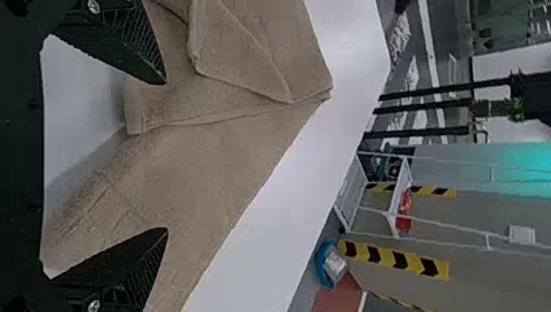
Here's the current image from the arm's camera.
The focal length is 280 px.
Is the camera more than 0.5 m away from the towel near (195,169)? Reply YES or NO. NO
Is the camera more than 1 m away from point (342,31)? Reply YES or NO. NO
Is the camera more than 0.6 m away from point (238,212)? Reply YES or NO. NO
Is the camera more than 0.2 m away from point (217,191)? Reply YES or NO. YES
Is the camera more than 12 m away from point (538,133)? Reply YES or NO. NO
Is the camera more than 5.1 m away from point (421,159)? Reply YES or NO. NO
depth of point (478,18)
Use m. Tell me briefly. The depth at point (478,18) is 6.65 m.
